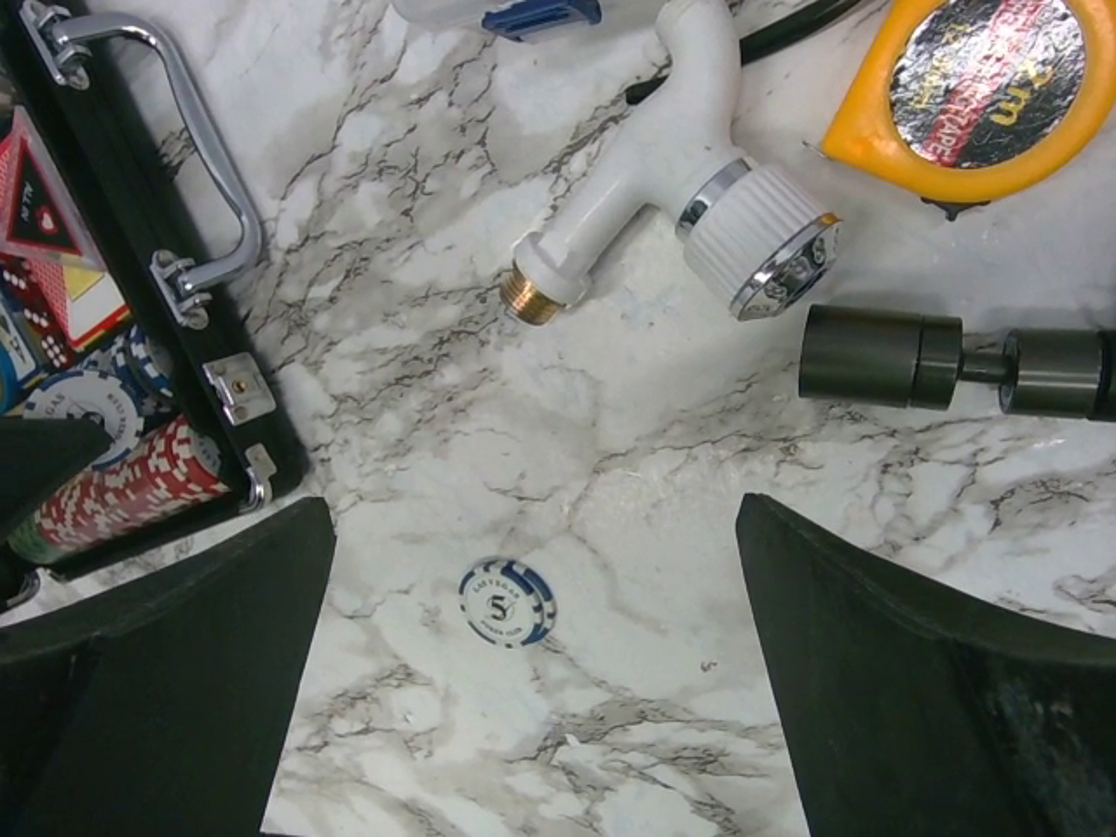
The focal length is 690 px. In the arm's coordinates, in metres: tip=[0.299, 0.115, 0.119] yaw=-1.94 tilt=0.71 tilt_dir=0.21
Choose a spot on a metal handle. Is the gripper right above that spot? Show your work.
Metal handle: at (67, 34)
Where the gripper would land: (671, 398)
Gap right in the picture: about -0.235 m
Gap up in the picture: about 0.132 m
Picture right, in the arm's axes = (cos(yaw), sin(yaw)) = (cos(-1.94), sin(-1.94)) = (-0.361, -0.933)
Picture up, in the arm's axes = (-sin(yaw), cos(yaw)) = (0.933, -0.361)
Move = gap right * picture right + gap up * picture up = -0.235 * (-0.361, -0.933) + 0.132 * (0.933, -0.361) = (0.208, 0.172) m
Target = tip + move = (0.299, 0.115) + (0.208, 0.172) = (0.507, 0.287) m
Length of the move = sqrt(0.208^2 + 0.172^2) = 0.270 m
Lined up (within 0.02 m)? 0.270 >= 0.02, so no
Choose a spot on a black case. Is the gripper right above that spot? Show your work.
Black case: at (95, 131)
Where the gripper would land: (671, 398)
Gap right in the picture: about -0.234 m
Gap up in the picture: about 0.097 m
Picture right, in the arm's axes = (cos(yaw), sin(yaw)) = (cos(-1.94), sin(-1.94)) = (-0.361, -0.933)
Picture up, in the arm's axes = (-sin(yaw), cos(yaw)) = (0.933, -0.361)
Move = gap right * picture right + gap up * picture up = -0.234 * (-0.361, -0.933) + 0.097 * (0.933, -0.361) = (0.175, 0.183) m
Target = tip + move = (0.299, 0.115) + (0.175, 0.183) = (0.474, 0.298) m
Length of the move = sqrt(0.175^2 + 0.183^2) = 0.253 m
Lined up (within 0.02 m)? 0.253 >= 0.02, so no
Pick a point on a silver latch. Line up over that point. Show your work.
Silver latch: at (246, 396)
Where the gripper would land: (671, 398)
Gap right in the picture: about -0.175 m
Gap up in the picture: about -0.010 m
Picture right, in the arm's axes = (cos(yaw), sin(yaw)) = (cos(-1.94), sin(-1.94)) = (-0.361, -0.933)
Picture up, in the arm's axes = (-sin(yaw), cos(yaw)) = (0.933, -0.361)
Move = gap right * picture right + gap up * picture up = -0.175 * (-0.361, -0.933) + (-0.010) * (0.933, -0.361) = (0.054, 0.167) m
Target = tip + move = (0.299, 0.115) + (0.054, 0.167) = (0.353, 0.282) m
Length of the move = sqrt(0.054^2 + 0.167^2) = 0.176 m
Already lined up (within 0.02 m)? 0.176 >= 0.02, so no
